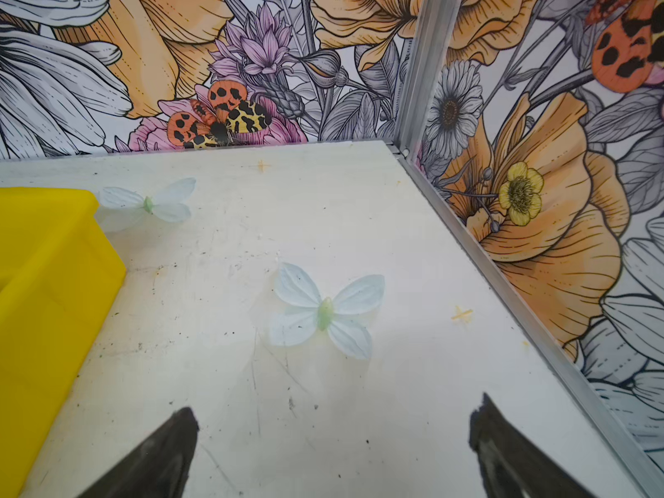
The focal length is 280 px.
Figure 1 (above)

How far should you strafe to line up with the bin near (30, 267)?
For the bin near (30, 267): 17.1 centimeters to the left.
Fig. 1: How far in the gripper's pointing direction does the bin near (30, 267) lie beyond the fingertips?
7.9 centimeters or so.
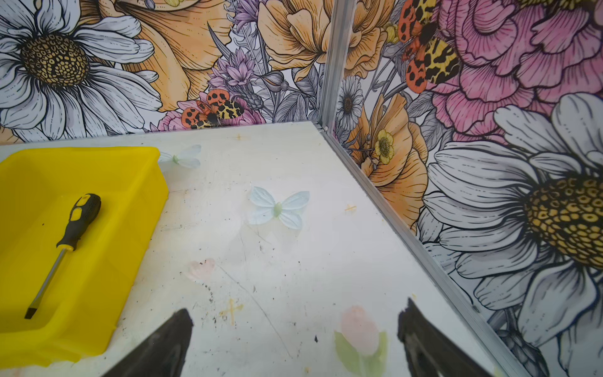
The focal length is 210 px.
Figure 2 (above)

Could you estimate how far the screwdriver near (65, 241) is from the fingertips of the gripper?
Close to 31.9 centimeters.
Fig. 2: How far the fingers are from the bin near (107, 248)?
About 19.7 centimeters straight-line.
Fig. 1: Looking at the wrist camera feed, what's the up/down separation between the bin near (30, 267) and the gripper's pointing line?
1.4 centimeters up.
